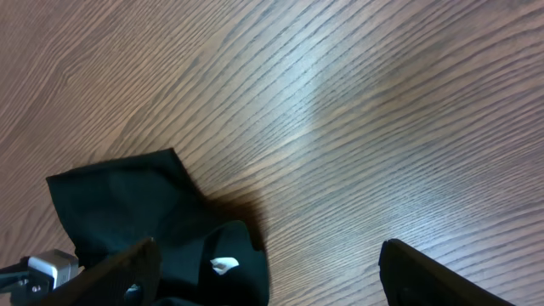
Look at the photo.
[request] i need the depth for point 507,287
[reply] 0.267 m
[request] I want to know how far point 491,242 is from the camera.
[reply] 0.258 m
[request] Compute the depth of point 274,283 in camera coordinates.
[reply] 0.338 m
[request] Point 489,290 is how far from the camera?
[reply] 0.272 m
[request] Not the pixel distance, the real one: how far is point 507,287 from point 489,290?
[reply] 0.015 m
